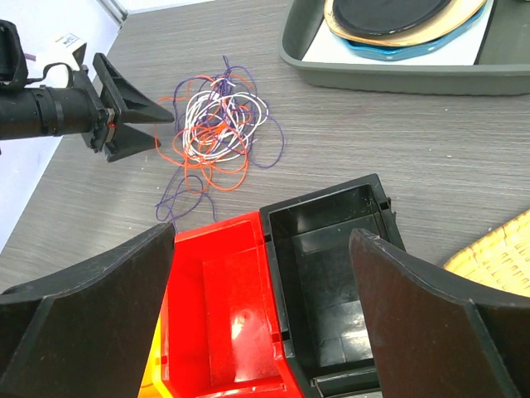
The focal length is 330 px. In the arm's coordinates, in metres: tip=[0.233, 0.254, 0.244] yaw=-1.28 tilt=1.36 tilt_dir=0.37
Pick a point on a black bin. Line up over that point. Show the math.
Black bin: pixel (308, 228)
Where the gripper would land: (343, 307)
Offset right in the picture ~ -0.028 m
Offset up in the picture ~ 0.085 m
Picture right, in the arm's axes = (cos(yaw), sin(yaw)) = (cos(-1.28), sin(-1.28)) = (0.287, -0.958)
Picture up, in the arm's axes = (-sin(yaw), cos(yaw)) = (0.958, 0.287)
Move = offset right * picture right + offset up * picture up = -0.028 * (0.287, -0.958) + 0.085 * (0.958, 0.287) = (0.073, 0.051) m
Target = tip + move = (0.233, 0.254) + (0.073, 0.051) = (0.306, 0.305) m
Length of the move = sqrt(0.073**2 + 0.051**2) = 0.089 m
Lined up before the move (within 0.02 m)? 0.089 >= 0.02, so no
